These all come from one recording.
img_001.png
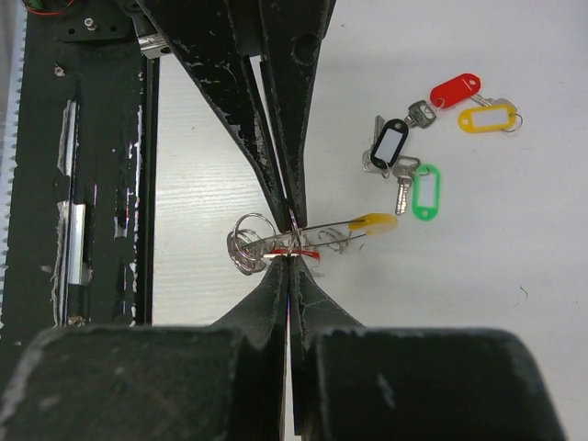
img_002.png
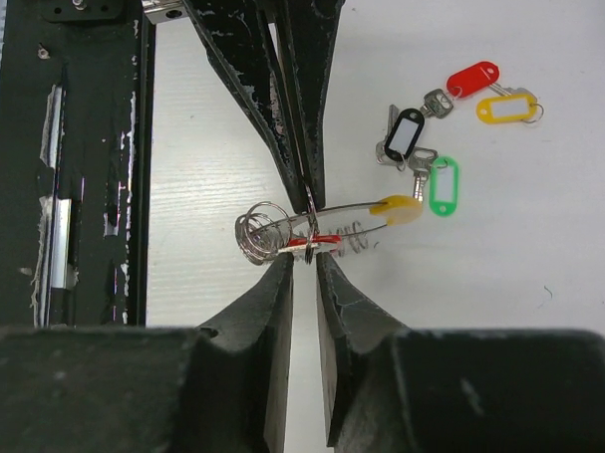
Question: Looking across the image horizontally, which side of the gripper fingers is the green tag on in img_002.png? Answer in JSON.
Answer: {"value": "right"}

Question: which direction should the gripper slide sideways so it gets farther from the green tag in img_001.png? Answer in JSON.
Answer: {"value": "left"}

